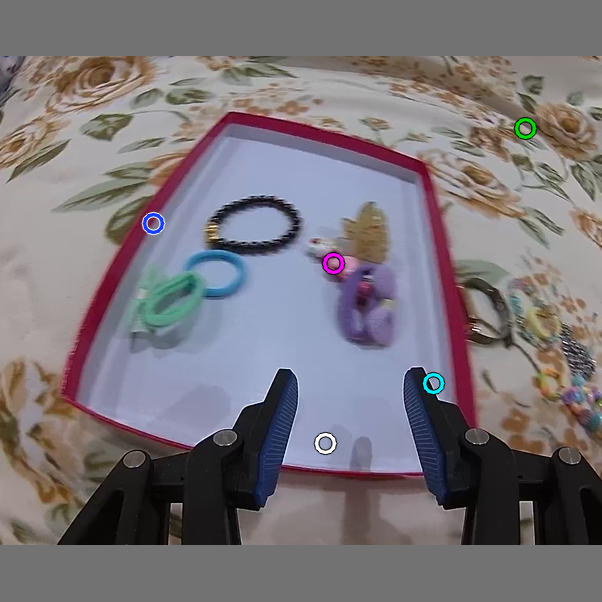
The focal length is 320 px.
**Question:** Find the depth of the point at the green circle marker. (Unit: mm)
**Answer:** 433

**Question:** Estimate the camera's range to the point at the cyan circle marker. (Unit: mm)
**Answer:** 184

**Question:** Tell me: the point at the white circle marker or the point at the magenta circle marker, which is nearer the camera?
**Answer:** point at the white circle marker

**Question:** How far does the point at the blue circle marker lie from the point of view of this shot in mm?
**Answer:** 196

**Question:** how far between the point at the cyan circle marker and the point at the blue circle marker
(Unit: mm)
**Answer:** 211

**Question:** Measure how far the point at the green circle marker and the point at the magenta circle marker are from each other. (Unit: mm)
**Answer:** 550

